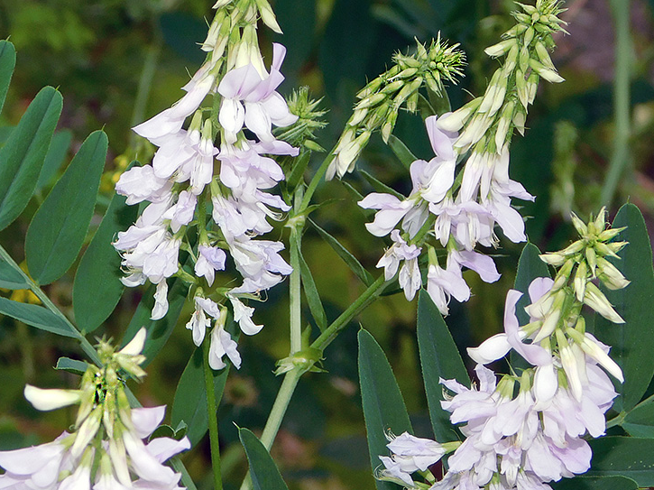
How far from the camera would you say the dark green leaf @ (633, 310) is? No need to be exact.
The dark green leaf @ (633, 310) is at a depth of 321mm.
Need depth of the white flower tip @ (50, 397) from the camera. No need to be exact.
The image puts the white flower tip @ (50, 397) at a depth of 261mm.
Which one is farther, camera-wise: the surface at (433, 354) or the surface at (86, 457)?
Of the surface at (433, 354) and the surface at (86, 457), the more remote from the camera is the surface at (433, 354).
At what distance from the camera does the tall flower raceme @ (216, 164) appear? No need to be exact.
The tall flower raceme @ (216, 164) is at a depth of 299mm.
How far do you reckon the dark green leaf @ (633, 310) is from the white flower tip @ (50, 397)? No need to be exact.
The straight-line distance between the dark green leaf @ (633, 310) and the white flower tip @ (50, 397) is 138mm.
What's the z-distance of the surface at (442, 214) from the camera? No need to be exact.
The surface at (442, 214) lies at roughly 294mm from the camera.
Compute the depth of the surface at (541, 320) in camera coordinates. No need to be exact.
The depth of the surface at (541, 320) is 274mm.
